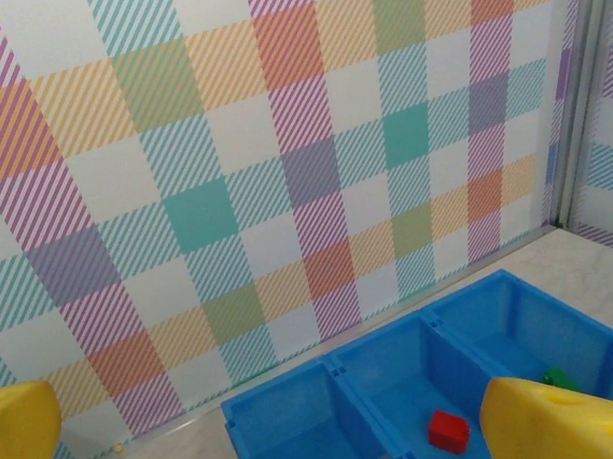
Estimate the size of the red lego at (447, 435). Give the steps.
Actual size ≈ 4.1 cm
Opposite edges: (443, 448), (454, 416)
Apparent size = √((454 - 443)² + (448 - 416)²) = 34 px
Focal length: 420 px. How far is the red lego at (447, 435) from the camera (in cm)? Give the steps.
Depth = focal length × actual size / apparent size = 420 × 4.1 / 34 = 50.6 cm
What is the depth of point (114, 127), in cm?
49.0
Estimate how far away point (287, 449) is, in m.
0.58
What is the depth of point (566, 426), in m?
0.07
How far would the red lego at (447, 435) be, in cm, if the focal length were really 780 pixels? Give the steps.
Depth = focal length × actual size / apparent size = 780 × 4.1 / 34 = 94.1 cm
